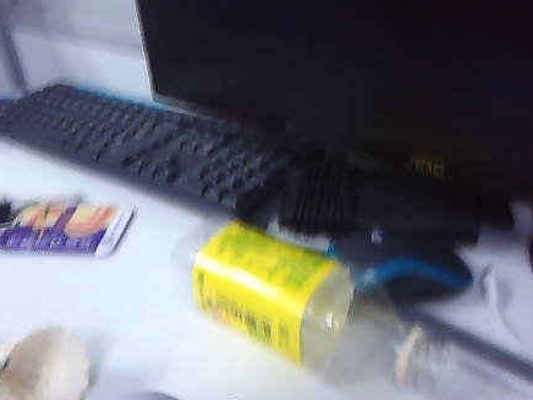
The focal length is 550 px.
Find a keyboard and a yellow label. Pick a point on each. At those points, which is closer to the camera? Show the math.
Keyboard: pixel (215, 164), depth ≈ 51.6 cm
Yellow label: pixel (256, 281), depth ≈ 33.3 cm
Depths: 33.3 < 51.6
Closer to the camera: yellow label
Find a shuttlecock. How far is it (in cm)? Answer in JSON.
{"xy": [33, 373], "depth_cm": 33.8}
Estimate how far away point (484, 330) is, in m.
0.347
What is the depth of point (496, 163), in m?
0.317
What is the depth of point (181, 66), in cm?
47.6
